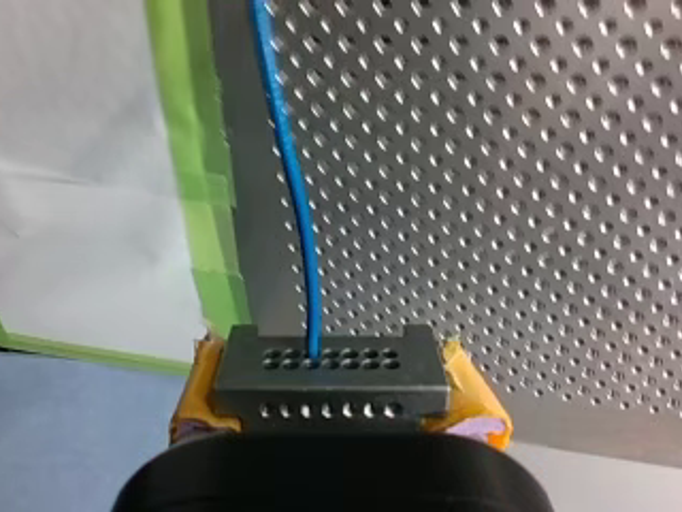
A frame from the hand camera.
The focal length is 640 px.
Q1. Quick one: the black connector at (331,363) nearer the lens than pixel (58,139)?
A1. Yes.

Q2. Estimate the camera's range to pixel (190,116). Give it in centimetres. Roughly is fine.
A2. 41 cm.

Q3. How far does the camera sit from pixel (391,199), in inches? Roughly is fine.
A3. 16 in.

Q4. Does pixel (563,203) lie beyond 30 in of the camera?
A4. No.

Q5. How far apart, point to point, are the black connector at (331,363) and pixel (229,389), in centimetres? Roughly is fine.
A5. 2 cm.

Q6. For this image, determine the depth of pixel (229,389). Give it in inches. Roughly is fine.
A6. 4 in.

